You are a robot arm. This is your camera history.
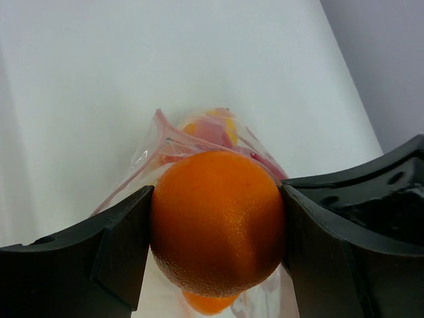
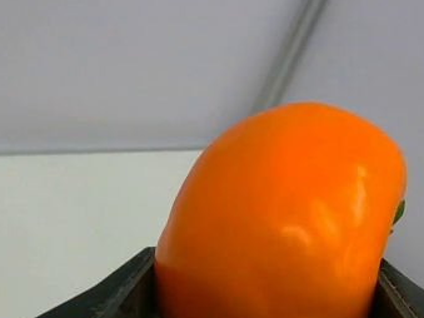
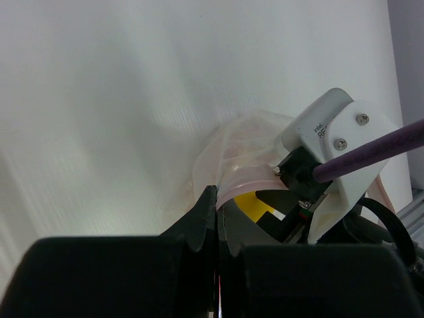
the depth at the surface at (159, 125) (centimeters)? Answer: 29.3
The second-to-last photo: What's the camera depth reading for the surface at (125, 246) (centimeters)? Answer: 59.4
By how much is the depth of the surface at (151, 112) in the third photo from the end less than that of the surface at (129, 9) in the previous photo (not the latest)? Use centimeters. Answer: 33.6
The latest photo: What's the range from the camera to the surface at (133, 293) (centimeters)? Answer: 3.0
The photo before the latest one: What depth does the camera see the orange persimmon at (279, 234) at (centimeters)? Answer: 10.4
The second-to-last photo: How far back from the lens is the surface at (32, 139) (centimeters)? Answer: 71.1
